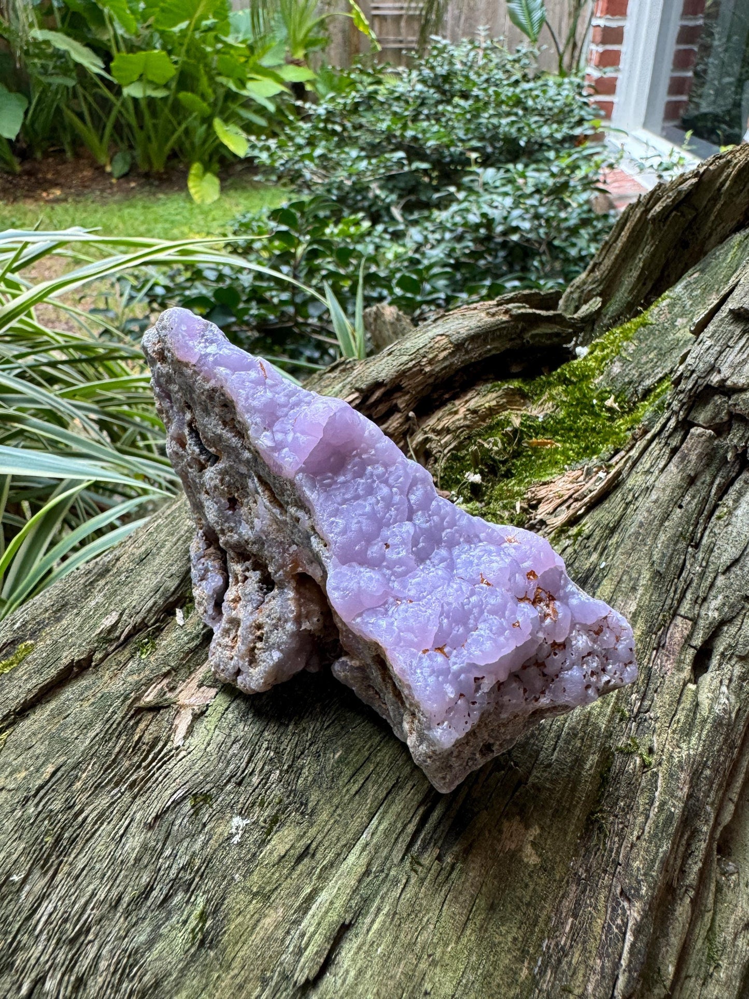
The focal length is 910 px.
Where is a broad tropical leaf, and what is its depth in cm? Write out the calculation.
Pixel: (71, 49)
Endpoints: (34, 28), (106, 74)
Size in the image = sqrt((106 - 34)**2 + (74 - 28)**2) = 85 px
True size ~ 32.0 cm
Depth = focal length * true size / size in the image = 910 * 32.0 / 85 = 342.6 cm
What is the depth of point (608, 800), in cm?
100.4
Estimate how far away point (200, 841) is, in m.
0.985
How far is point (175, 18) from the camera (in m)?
3.530
